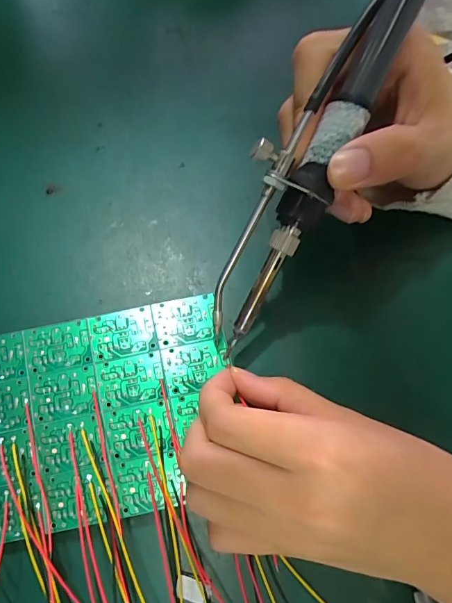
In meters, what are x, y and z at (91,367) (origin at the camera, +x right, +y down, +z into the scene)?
(-0.070, 0.035, 0.191)

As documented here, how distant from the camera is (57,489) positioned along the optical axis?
6.60 inches

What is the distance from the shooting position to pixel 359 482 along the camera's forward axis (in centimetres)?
13.6

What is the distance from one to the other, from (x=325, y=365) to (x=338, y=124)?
0.116 m

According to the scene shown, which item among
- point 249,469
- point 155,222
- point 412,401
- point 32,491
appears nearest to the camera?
point 249,469

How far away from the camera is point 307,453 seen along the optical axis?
0.138 metres

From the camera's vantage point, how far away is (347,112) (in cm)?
17.3

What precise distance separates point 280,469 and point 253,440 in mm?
14

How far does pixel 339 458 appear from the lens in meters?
0.137

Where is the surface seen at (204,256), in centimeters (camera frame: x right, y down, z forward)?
(-1.4, -2.4, 23.7)

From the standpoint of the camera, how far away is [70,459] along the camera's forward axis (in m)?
0.173

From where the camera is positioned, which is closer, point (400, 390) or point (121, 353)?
point (121, 353)

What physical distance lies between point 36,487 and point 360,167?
20.0 cm

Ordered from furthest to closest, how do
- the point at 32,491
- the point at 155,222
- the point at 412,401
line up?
1. the point at 155,222
2. the point at 412,401
3. the point at 32,491

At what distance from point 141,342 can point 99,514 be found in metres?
0.086

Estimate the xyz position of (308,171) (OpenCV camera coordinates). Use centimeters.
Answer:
(3.3, -5.2, 17.8)

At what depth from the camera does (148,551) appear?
0.172 metres

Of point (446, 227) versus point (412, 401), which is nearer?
point (412, 401)

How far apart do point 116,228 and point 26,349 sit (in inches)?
3.64

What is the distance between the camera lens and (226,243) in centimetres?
23.9

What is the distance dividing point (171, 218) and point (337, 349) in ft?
0.408

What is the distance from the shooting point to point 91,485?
0.558ft

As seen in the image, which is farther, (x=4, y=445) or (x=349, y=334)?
(x=349, y=334)
